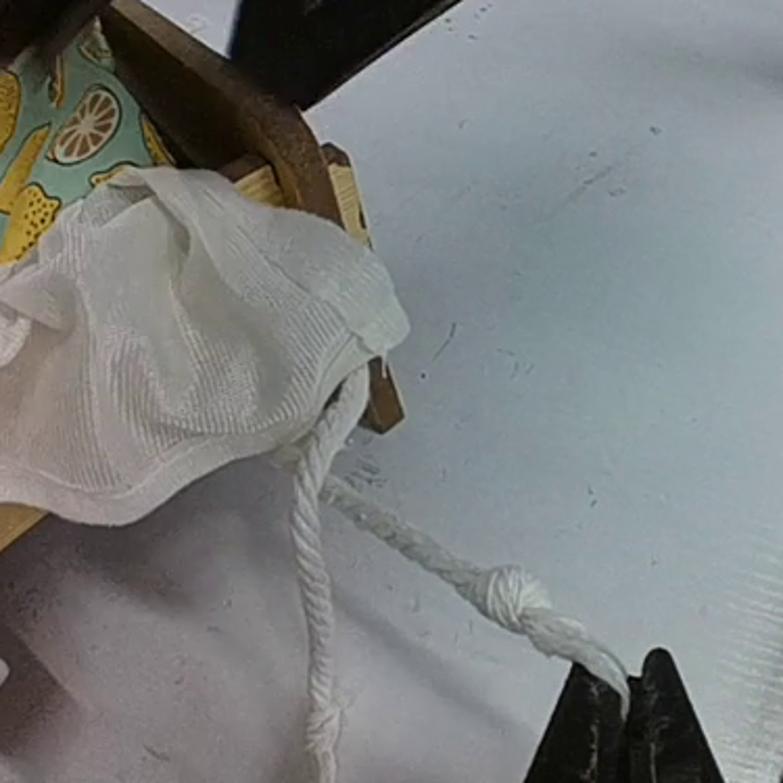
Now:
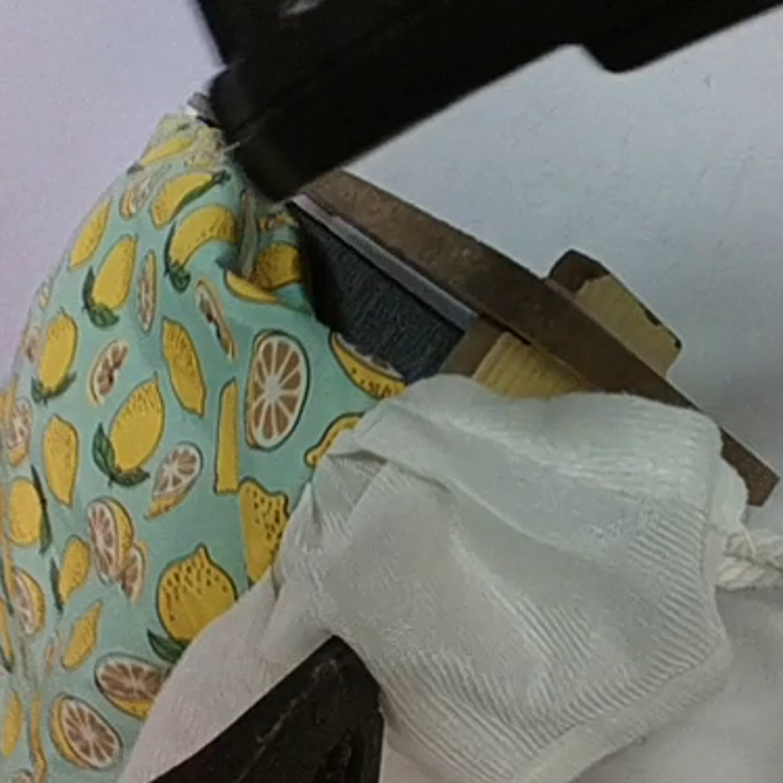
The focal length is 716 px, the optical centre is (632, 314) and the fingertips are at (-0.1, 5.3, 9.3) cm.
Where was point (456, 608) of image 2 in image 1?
[154, 311]
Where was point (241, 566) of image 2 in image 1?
out of view
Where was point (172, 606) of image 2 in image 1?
out of view
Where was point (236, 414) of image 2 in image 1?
[40, 148]
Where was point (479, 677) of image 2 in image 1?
[149, 365]
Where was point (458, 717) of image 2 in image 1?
[116, 401]
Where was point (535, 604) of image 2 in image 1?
[202, 337]
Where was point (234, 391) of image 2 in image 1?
[45, 132]
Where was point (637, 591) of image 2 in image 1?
[278, 353]
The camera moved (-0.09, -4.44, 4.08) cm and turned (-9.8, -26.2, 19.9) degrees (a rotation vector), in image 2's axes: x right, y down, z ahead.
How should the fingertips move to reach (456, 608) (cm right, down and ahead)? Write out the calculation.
Same point in image 1: (154, 311)
Lens distortion: large, but it has little effect on this depth
Corrected for the turn = (154, 311) rotated by (9.8, 26.2, -19.9) degrees = (535, 285)
Disparity in y = 285 − 608 = -323 px
Pixels from centre = 285 − 314 = -29 px
Depth = (focal length × move down − pixels from centre × move ahead) ÷ disparity = (716 × (-4.44) − (-29) × 4.08) ÷ (-323) = (-3179.04 − (-118.32)) ÷ (-323) = -3060.72 ÷ (-323) = 9.5 cm
Right of the camera ≈ -2.5 cm
Down from the camera ≈ 4.2 cm
Offset = (right, down, depth) − fingertips = (-2.5, 4.2, 9.5) − (-0.1, 5.3, 9.3) = (-2.4, -1.1, 0.2) cm
Between the fingers? maybe
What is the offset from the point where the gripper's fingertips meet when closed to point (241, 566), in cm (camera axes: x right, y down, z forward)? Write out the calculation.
Same point in image 1: out of view, so can't triangulate
Estimated depth ≈ 11.8 cm
Right of the camera ≈ -7.6 cm
Down from the camera ≈ 4.9 cm
Offset = (right, down, depth) − fingertips = (-7.6, 4.9, 11.8) − (-0.1, 5.3, 9.3) = (-7.5, -0.4, 2.5) cm
Between the fingers? no
